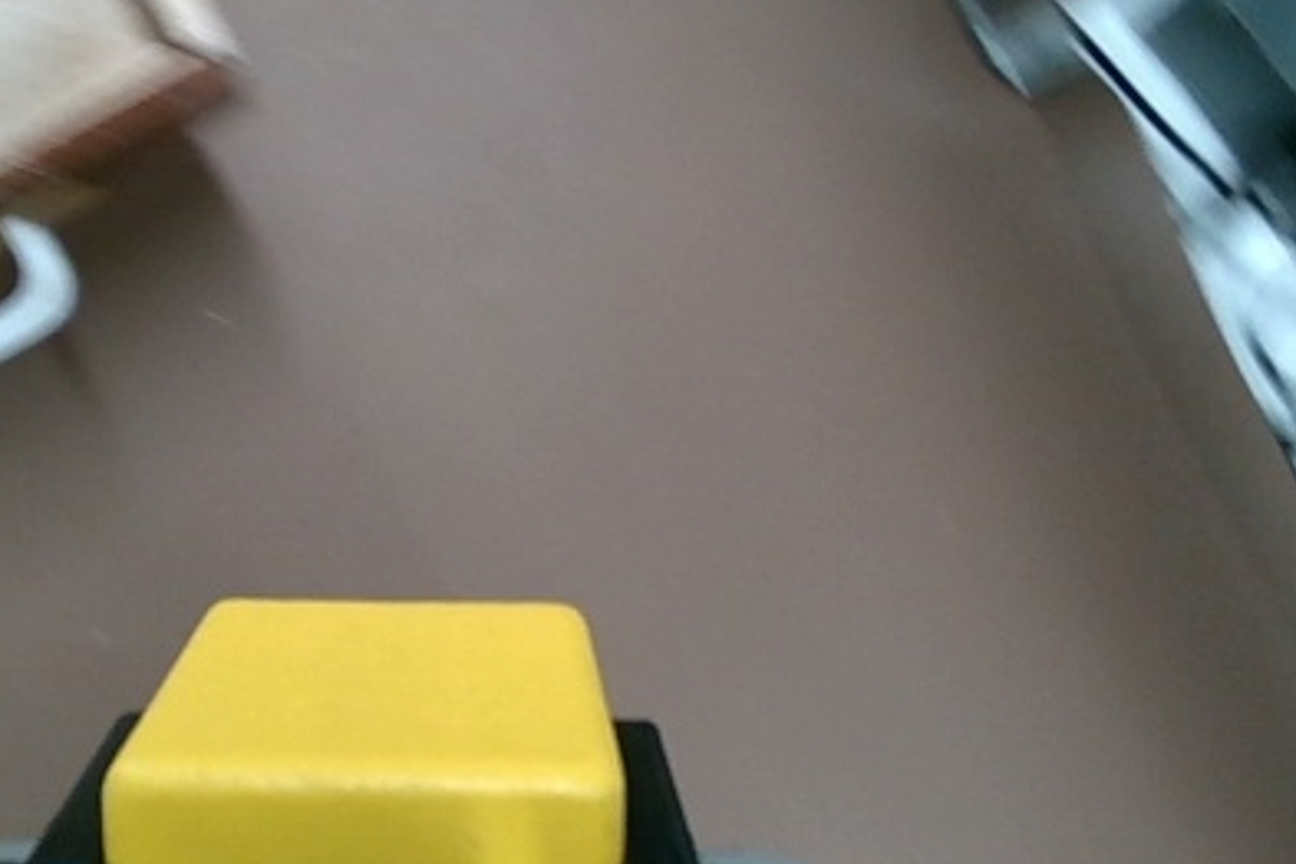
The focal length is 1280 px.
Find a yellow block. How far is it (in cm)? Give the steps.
Position in the image: (364, 799)
Edges: (110, 855), (621, 855)
Size in the image = 621 - 110 = 511 px
Actual size ≈ 4.8 cm
Distance = focal length * actual size / size in the image = 1280 * 4.8 / 511 = 12.0 cm
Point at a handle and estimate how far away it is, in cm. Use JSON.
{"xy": [34, 311], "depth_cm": 39.9}
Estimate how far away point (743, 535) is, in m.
0.57
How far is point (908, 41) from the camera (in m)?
0.59
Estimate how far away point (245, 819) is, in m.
0.12
